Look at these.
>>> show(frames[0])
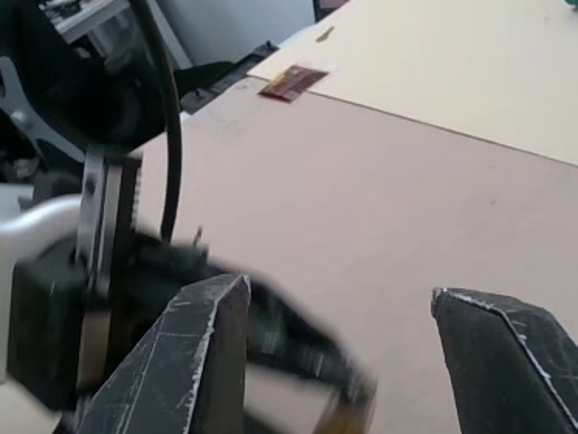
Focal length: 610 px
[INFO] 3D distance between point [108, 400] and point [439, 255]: 261 mm
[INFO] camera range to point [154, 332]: 78 mm
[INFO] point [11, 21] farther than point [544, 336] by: 1323 mm
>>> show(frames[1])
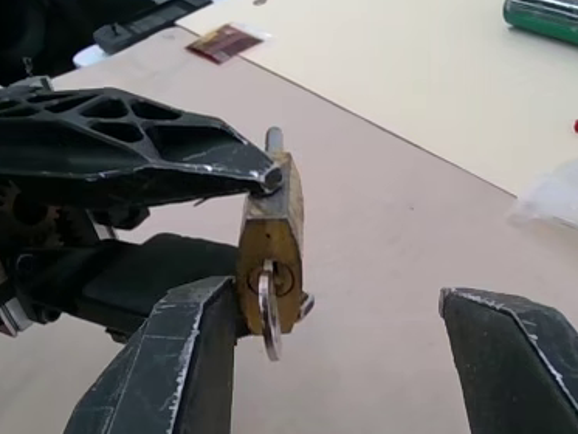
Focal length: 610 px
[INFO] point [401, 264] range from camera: 299 mm
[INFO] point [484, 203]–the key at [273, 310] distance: 235 mm
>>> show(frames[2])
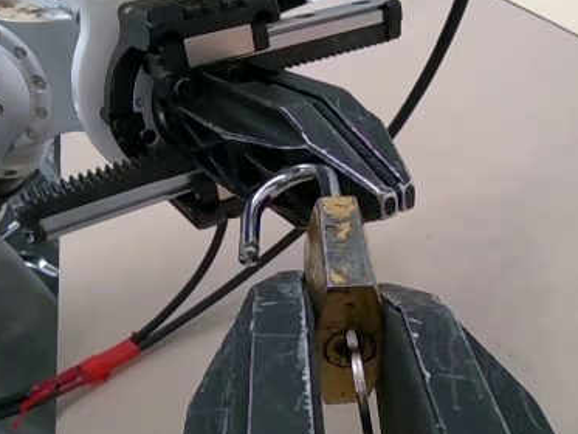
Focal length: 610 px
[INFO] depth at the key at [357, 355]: 90 mm
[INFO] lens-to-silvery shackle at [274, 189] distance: 129 mm
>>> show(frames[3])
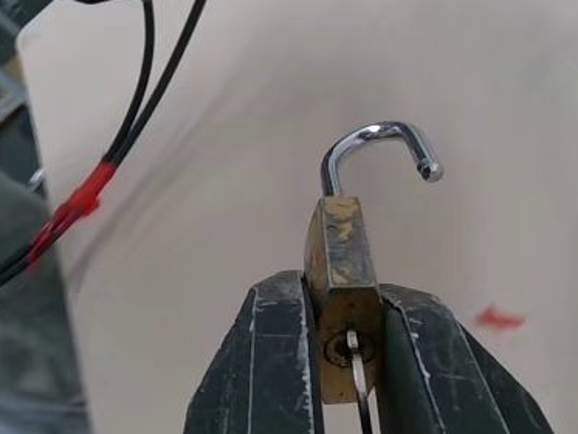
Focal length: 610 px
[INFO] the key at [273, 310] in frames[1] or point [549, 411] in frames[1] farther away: the key at [273, 310] in frames[1]
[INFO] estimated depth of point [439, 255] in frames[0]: 310 mm
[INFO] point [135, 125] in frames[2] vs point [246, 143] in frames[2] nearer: point [246, 143] in frames[2]
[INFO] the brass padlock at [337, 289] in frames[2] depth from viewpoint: 88 mm
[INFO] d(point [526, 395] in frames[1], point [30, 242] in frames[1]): 114 mm
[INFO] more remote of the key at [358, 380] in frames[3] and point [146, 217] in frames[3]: point [146, 217] in frames[3]
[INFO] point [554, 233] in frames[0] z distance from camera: 287 mm
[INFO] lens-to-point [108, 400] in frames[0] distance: 67 mm
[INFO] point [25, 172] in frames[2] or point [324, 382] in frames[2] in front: point [324, 382] in frames[2]
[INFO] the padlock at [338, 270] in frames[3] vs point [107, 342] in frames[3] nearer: the padlock at [338, 270] in frames[3]
